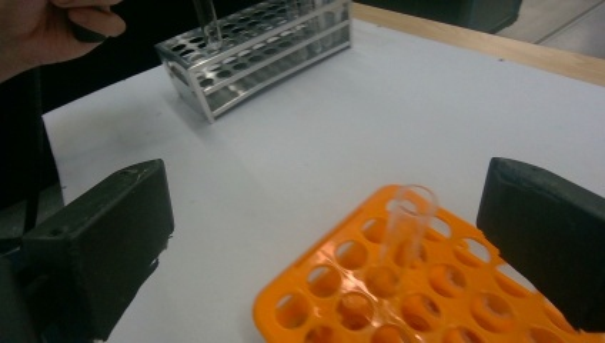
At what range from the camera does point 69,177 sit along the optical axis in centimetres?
34.2

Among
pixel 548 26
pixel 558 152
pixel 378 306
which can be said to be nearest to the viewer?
pixel 378 306

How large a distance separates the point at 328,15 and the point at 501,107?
24.2 centimetres

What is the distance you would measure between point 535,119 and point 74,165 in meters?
0.496

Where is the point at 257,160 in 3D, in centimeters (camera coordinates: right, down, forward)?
(-4.5, -1.1, 31.6)

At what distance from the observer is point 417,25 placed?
534 mm

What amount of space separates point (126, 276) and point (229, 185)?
0.233m

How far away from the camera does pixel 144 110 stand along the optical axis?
1.376ft

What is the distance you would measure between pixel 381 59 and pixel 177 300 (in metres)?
0.376

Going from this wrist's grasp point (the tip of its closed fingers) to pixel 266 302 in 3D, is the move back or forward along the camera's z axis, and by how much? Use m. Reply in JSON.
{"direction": "forward", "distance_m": 0.051}

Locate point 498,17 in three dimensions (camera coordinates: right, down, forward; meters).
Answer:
(1.056, -0.823, 1.653)

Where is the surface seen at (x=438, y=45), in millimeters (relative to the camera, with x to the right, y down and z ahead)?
(190, -175, 429)

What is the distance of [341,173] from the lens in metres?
0.286

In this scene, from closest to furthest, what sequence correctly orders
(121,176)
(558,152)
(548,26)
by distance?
(121,176)
(558,152)
(548,26)

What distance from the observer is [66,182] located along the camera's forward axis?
338 mm

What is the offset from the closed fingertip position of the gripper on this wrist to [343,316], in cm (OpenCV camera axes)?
(1.2, 6.5, 4.1)

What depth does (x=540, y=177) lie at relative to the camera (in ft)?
0.225

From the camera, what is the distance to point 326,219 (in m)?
0.253

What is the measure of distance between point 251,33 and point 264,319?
0.322 meters

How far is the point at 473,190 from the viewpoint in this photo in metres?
0.251

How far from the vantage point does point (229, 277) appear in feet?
0.754

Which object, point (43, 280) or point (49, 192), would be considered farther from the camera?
point (49, 192)

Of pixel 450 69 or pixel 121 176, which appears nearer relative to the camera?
pixel 121 176

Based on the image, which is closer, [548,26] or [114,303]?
[114,303]

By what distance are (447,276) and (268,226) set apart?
0.466 feet

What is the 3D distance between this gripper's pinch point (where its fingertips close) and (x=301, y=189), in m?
0.169

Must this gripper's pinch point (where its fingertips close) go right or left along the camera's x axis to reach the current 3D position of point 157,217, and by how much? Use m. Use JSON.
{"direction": "left", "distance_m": 0.046}
